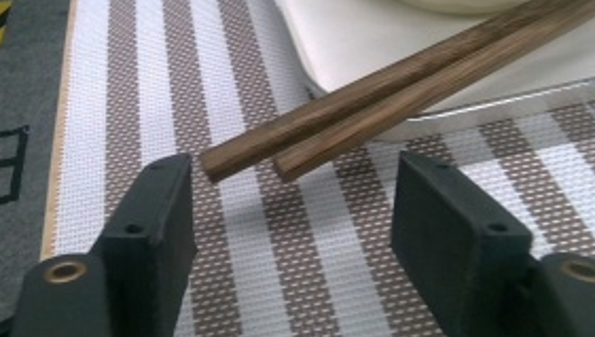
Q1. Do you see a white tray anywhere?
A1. yes

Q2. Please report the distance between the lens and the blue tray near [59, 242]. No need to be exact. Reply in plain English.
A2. I don't see any blue tray in this image.

